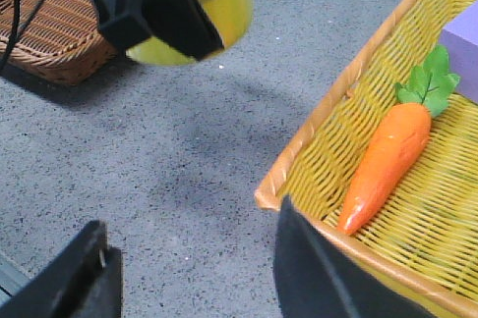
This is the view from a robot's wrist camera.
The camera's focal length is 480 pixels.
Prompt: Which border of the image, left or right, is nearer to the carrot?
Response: right

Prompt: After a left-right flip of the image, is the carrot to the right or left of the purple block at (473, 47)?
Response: right

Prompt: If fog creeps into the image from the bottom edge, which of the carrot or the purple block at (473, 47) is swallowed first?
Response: the carrot

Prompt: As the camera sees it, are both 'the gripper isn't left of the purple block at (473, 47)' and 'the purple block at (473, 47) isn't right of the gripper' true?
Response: no

